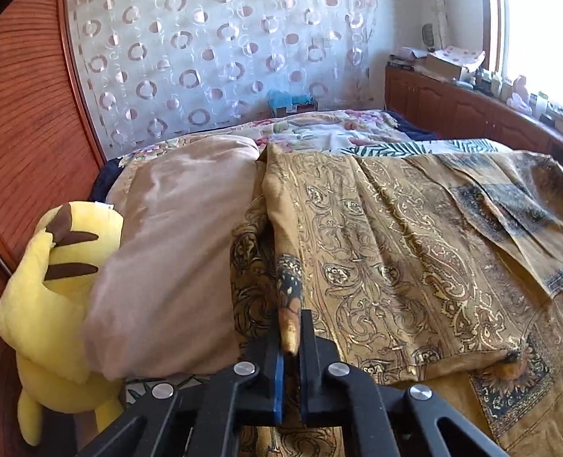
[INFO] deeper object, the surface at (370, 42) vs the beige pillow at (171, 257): The surface at (370, 42)
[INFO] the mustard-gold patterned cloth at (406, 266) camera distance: 17.8 cm
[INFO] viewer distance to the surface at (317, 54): 166.4 cm
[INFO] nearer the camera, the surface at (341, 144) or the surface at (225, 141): The surface at (225, 141)
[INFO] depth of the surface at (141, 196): 26.3 cm
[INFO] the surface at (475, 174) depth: 27.9 cm
